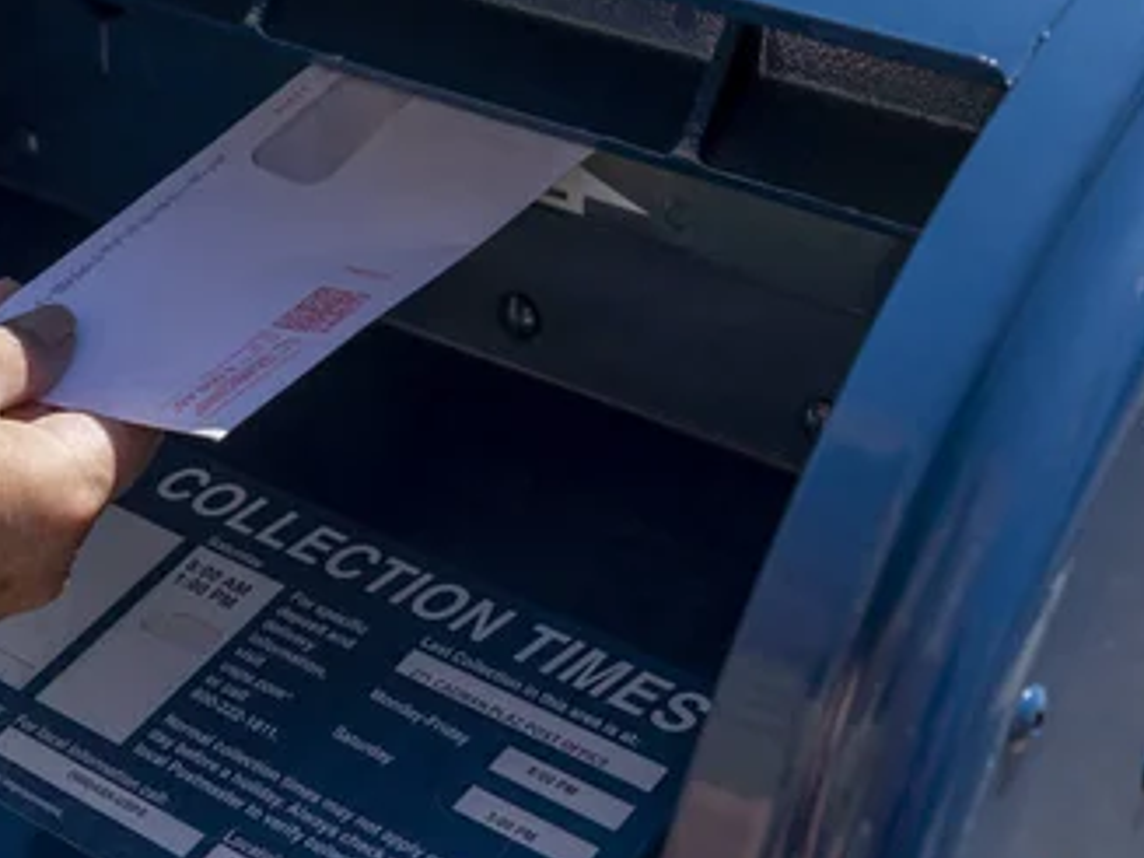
Operator: Is it pixel 781,824 or the white envelope that's closer to the camera?
A: the white envelope
B: pixel 781,824
Robot: B
Operator: what is distance between the white envelope at pixel 281,250 and pixel 781,824
A: 344 mm
B: 506 mm
C: 234 mm
Robot: A
Operator: Depth of pixel 85,50 from the viewer?
A: 1378 mm
B: 3011 mm
C: 631 mm
D: 6576 mm
Robot: A
Operator: Which object, pixel 5,64 or pixel 215,376, has more distance to the camera?
A: pixel 215,376
B: pixel 5,64
Robot: B
